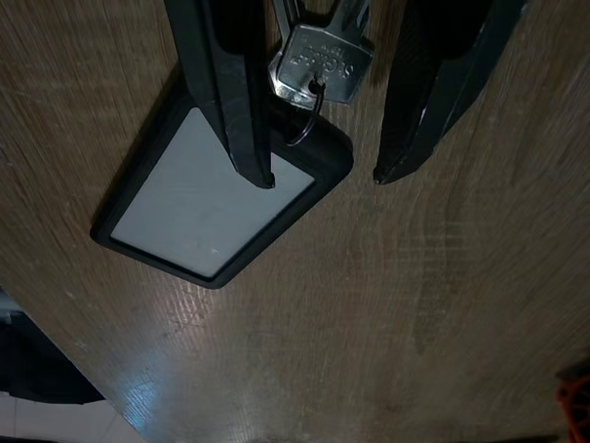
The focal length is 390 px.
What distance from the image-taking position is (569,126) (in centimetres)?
13.5

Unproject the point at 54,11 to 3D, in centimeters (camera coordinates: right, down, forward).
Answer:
(-6.9, -6.0, 10.9)

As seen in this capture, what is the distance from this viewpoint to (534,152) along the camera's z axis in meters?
0.14

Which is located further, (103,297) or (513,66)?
(103,297)

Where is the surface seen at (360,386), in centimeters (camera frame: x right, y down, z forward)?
(5.0, 12.8, 29.6)

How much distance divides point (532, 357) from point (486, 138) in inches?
7.64

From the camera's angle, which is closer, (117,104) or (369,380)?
(117,104)

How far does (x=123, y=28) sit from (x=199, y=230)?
0.08m

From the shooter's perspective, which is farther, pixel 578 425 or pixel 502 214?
pixel 578 425

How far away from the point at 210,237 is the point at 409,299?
0.371 feet

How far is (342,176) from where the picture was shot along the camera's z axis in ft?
0.47

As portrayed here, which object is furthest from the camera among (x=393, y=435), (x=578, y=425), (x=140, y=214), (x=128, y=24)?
(x=393, y=435)

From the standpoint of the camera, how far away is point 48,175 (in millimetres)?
152

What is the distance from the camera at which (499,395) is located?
0.996ft

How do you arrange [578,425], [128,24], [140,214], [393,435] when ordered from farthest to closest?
[393,435] > [578,425] > [140,214] > [128,24]

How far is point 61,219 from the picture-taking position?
169 mm

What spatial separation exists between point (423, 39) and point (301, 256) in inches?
4.95

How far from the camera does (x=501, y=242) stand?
178 millimetres

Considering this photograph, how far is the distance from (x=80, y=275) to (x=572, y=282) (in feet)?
0.84

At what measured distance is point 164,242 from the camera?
0.573 feet

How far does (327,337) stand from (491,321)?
9.8cm

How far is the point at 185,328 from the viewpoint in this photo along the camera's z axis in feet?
0.78

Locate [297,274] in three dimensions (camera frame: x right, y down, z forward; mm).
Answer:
(1, 27, 196)
